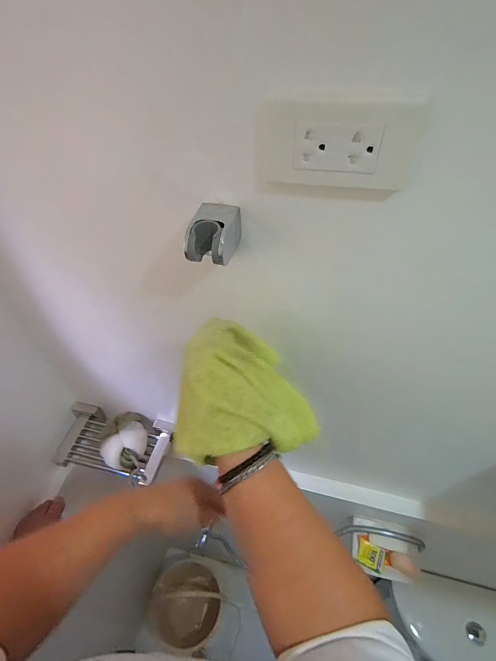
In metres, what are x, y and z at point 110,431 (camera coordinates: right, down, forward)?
(-0.296, 0.216, 0.745)

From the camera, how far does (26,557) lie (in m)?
0.30

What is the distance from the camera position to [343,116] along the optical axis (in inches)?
10.65

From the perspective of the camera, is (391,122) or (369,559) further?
(369,559)

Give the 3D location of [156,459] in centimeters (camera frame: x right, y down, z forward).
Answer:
(-19.5, 27.5, 73.7)

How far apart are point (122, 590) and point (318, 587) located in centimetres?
141.1

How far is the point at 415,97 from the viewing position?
25.4 centimetres

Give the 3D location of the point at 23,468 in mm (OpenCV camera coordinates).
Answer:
(-442, 272, 681)

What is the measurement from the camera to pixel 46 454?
73.5 cm

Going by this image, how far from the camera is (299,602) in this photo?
266 mm

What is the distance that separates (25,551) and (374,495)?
701 millimetres

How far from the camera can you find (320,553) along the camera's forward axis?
0.934 ft

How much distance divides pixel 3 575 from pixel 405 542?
2.534 feet

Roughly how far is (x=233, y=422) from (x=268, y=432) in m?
0.04

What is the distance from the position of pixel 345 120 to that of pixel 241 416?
0.25 m

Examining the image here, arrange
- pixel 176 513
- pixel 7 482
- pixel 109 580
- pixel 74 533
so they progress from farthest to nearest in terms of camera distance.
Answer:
pixel 109 580, pixel 7 482, pixel 176 513, pixel 74 533

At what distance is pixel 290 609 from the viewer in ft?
0.88

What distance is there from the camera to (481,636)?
2.891 feet

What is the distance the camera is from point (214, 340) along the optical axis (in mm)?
311

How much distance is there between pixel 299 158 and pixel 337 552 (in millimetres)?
338

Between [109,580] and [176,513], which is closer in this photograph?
[176,513]

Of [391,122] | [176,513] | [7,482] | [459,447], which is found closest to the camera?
[391,122]

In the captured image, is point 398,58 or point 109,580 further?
point 109,580
